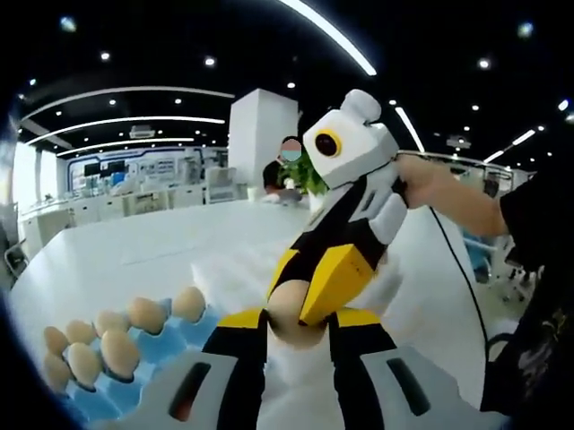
What's the depth of the white tray located at (242, 269) in this frame?
1) 13.1cm
2) 27.6cm
3) 58.0cm
4) 6.3cm
2
What's the depth of the spot at (372, 133) in this frame?
1) 13.6cm
2) 25.7cm
1
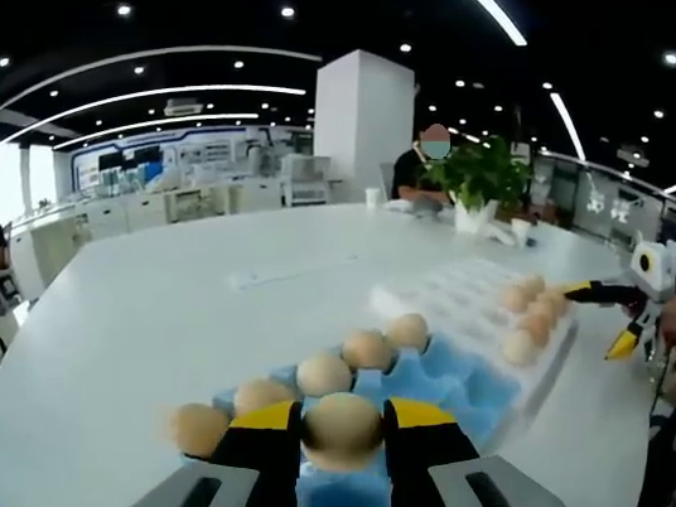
What's the depth of the spot at (252, 290) in this frame?
1) 21.6cm
2) 39.1cm
2
What's the depth of the white counter located at (163, 308) in this frame?
1) 16.0cm
2) 32.1cm
2
